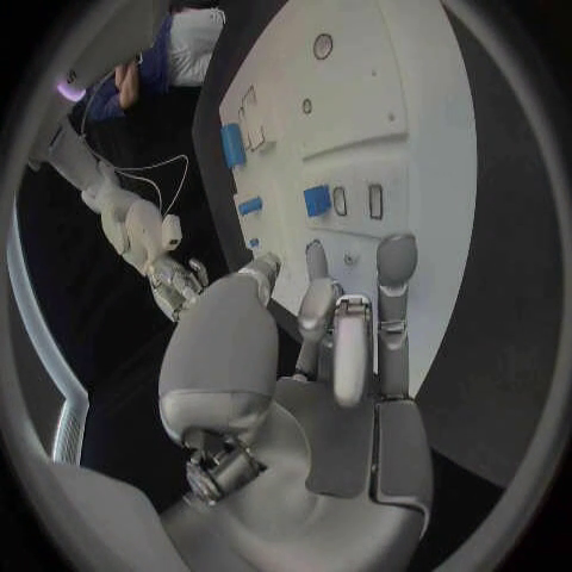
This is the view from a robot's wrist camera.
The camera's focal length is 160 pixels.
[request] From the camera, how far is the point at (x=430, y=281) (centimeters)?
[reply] approximately 10.6 cm
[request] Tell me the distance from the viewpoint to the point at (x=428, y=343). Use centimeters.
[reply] approximately 12.4 cm
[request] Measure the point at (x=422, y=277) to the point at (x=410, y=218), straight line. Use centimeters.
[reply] approximately 4.2 cm
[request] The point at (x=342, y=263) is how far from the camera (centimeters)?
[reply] approximately 18.2 cm
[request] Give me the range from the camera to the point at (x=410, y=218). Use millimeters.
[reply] approximately 101 mm
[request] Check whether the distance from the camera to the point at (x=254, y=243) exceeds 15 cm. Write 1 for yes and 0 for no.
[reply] 1
